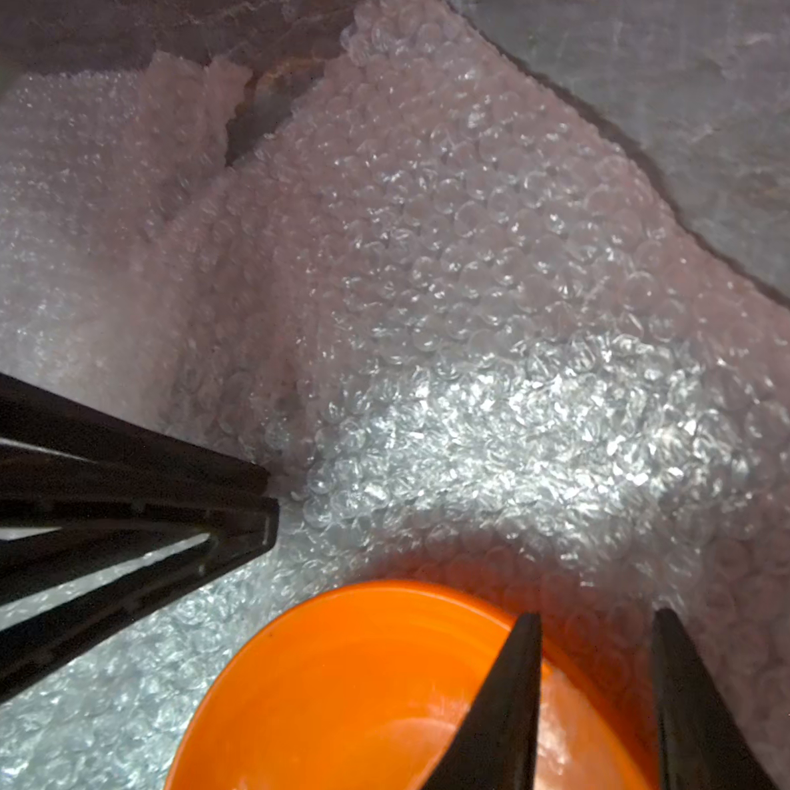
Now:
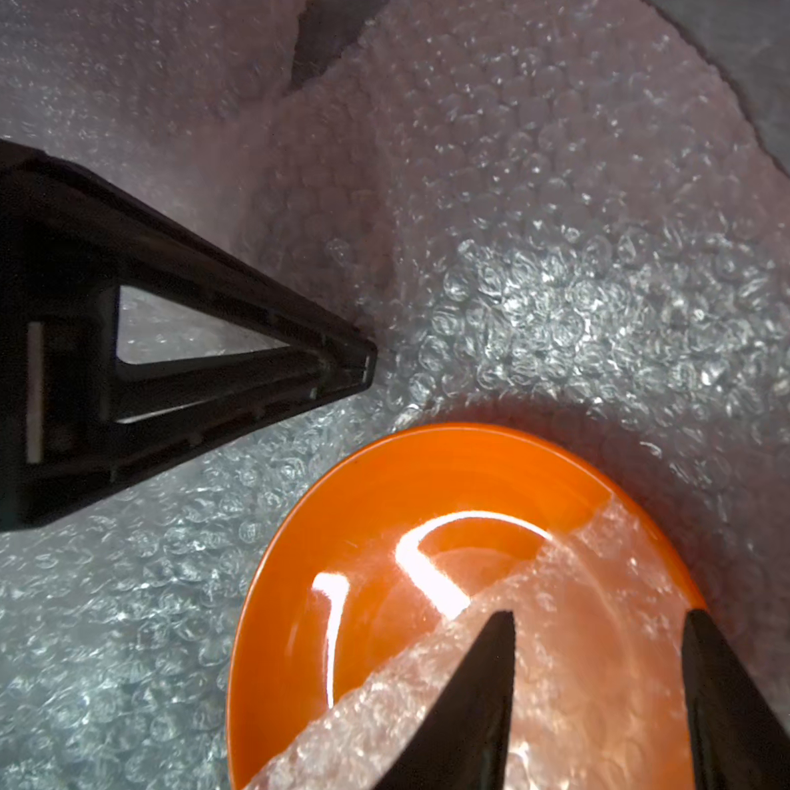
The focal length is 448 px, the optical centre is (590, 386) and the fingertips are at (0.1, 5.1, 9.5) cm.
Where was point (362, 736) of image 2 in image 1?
out of view
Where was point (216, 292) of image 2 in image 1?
[54, 502]
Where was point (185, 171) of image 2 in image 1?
[110, 302]
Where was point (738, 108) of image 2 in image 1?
[651, 192]
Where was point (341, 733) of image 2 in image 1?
out of view
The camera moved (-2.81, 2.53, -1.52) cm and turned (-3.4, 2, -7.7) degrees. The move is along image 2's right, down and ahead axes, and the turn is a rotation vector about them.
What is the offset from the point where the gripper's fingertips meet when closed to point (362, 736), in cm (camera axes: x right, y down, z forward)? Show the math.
In image 1: out of view, so can't triangulate
Depth by eye ~ 13.2 cm
Right of the camera ~ -6.7 cm
Down from the camera ~ 9.7 cm
From the fingertips = (right, down, depth) - fingertips = (-6.7, 9.7, 13.2) - (0.1, 5.1, 9.5) = (-6.8, 4.6, 3.7) cm
Would the fingertips close on that exact spot? no
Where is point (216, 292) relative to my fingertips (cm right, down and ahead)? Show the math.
In image 1: (54, 502)
Lens distortion: small
Corrected for the turn = (54, 502) rotated by (3.4, -2, 7.7) degrees = (10, 403)
Parallax in x = 10 - 216 = -206 px
Pixels from centre = 10 - 590 = -580 px
Depth = (focal length * move right - pixels from centre * move ahead) / parallax = (448 * (-2.81) - (-580) * (-1.52)) / (-206) = (-1258.88 - 881.6) / (-206) = -2140.48 / (-206) = 10.4 cm
Right of the camera ~ -8.7 cm
Down from the camera ~ -2.0 cm
From the fingertips = (right, down, depth) - fingertips = (-8.7, -2.0, 10.4) - (0.1, 5.1, 9.5) = (-8.8, -7.1, 0.9) cm
Would the fingertips close on that exact spot? no
